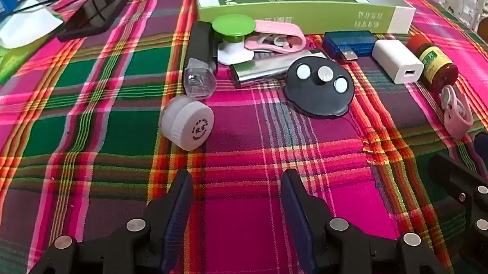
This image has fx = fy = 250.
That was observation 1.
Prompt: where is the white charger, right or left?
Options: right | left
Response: right

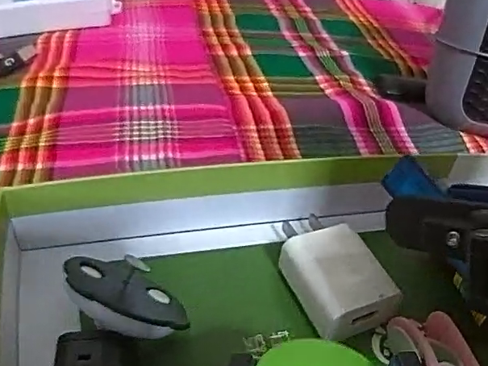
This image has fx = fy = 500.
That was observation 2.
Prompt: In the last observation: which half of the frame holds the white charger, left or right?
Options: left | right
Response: right

